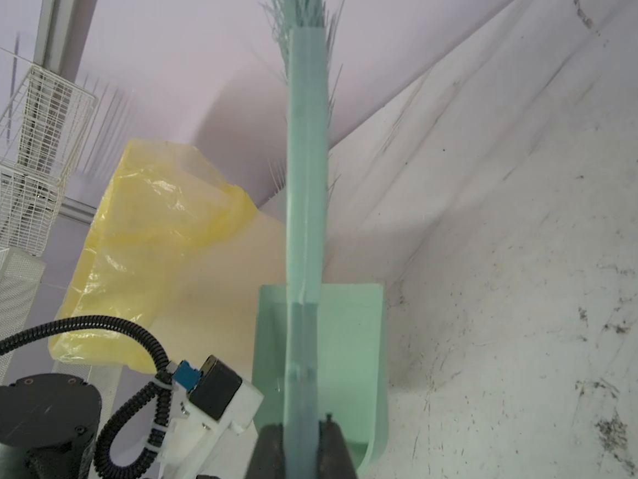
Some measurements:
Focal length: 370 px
1. What's the depth to the point at column 203, row 310 in cm? Reply in plain English.
It's roughly 39.9 centimetres from the lens.
2. What's the depth to the point at column 493, row 158 in cm? Reply in plain English.
It's roughly 35.5 centimetres from the lens.
3. What's the depth to the point at column 259, row 33 in cm? Reply in plain English.
It's roughly 46.5 centimetres from the lens.
4. What's the depth to the point at column 630, row 283 in cm? Reply in plain English.
It's roughly 25.1 centimetres from the lens.
5. What's the depth to the point at column 576, row 186 in cm? Reply in plain English.
It's roughly 29.2 centimetres from the lens.
6. What's the depth to the point at column 566, row 297 in cm? Reply in plain English.
It's roughly 27.5 centimetres from the lens.
7. what is distance of the point at column 392, row 92 to the camera
I need it in cm. Reply in plain English.
Roughly 52.7 centimetres.
8. Say how far the point at column 203, row 310 is from the point at column 630, row 283. I need it in cm. Reply in plain English.
Around 36.0 centimetres, point to point.
